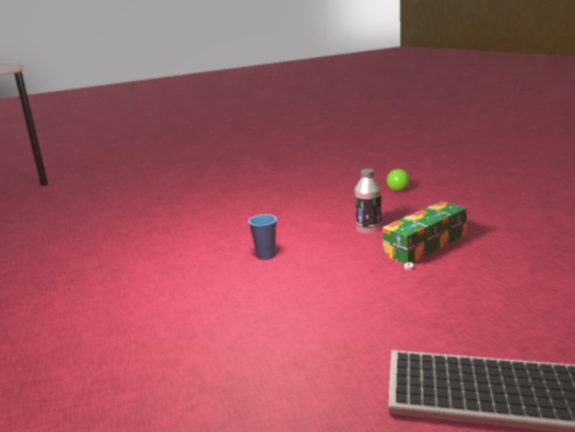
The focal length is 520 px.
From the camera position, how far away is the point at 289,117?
277.5 cm

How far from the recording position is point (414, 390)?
2.586 feet

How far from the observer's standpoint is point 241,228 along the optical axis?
1437mm

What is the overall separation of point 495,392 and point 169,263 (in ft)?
2.547

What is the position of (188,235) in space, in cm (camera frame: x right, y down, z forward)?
(-27.0, 5.2, 141.6)

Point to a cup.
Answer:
(263, 235)

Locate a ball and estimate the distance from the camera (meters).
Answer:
[398,181], 1.563 meters

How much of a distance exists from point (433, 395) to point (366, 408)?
9.7 centimetres

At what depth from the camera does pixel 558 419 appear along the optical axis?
72.6 centimetres

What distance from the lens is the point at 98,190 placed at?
1850 millimetres

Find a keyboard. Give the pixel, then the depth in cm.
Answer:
(550, 397), 76.3 cm

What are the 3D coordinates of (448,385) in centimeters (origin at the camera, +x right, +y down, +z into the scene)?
(23.6, 24.7, 79.8)

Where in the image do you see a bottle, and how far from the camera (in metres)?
[368, 203], 1.309 metres

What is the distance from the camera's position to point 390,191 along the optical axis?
160.5cm

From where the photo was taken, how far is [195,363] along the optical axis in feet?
2.980

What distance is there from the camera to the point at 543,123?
2.223 meters

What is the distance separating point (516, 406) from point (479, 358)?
0.358 ft

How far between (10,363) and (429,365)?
0.728 m
